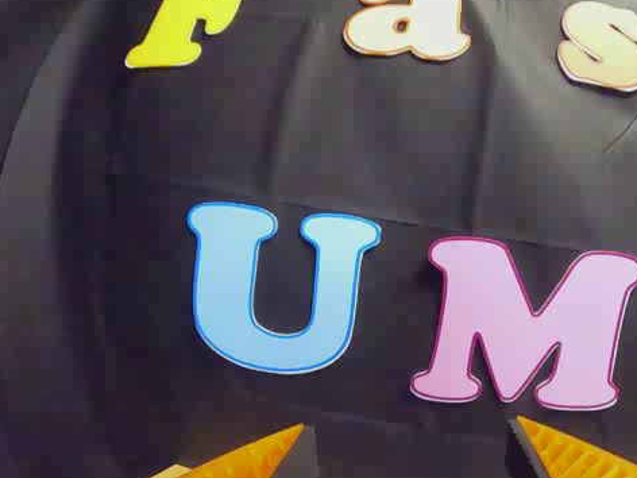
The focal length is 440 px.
depth of pixel (x=204, y=330)
Give it in centimeters.
Roughly 72.1 cm
Which one is more in the foreground, pixel (x=597, y=293) or pixel (x=201, y=477)?
Pixel (x=201, y=477)
What depth does the camera see pixel (x=96, y=438) at in centimeters?
Roughly 76.3 cm
Judging from the image, how far is pixel (x=527, y=332) from pixel (x=201, y=477) in centimeters?
Roughly 62.6 cm
Work out whether pixel (x=104, y=305) or pixel (x=527, y=332) is the more distant one.
Pixel (x=104, y=305)
Quick one: depth of pixel (x=510, y=65) in centimeters?
Roughly 62.1 cm
